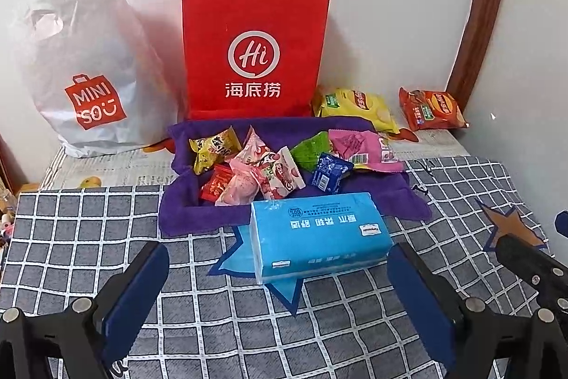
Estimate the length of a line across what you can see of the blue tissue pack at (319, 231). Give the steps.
Real span ≈ 9.1 cm
Edge pixels: (315, 197), (325, 273)
Span in pixels = √((325 - 315)² + (273 - 197)²) = 77 px
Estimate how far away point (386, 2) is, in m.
0.522
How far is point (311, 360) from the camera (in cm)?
24.5
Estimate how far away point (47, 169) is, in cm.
41.2
